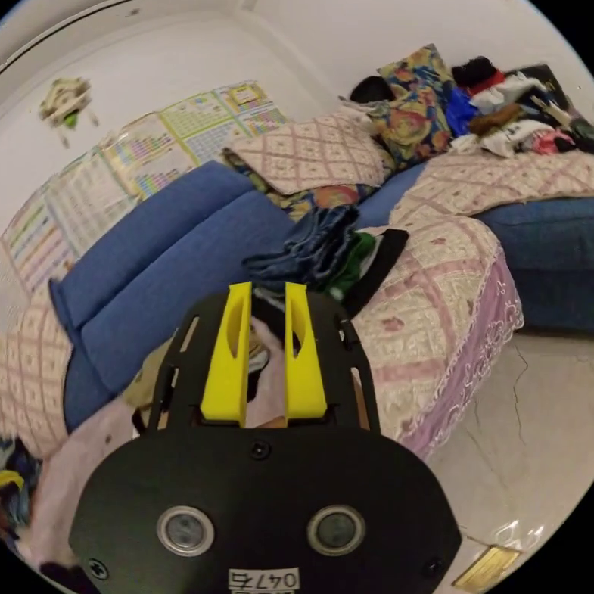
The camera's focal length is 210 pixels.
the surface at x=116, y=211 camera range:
147.4 cm
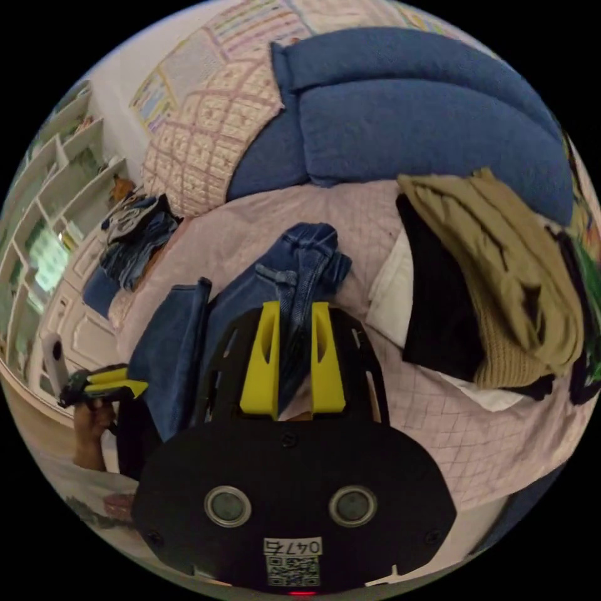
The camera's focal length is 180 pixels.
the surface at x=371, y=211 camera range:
52.9 cm
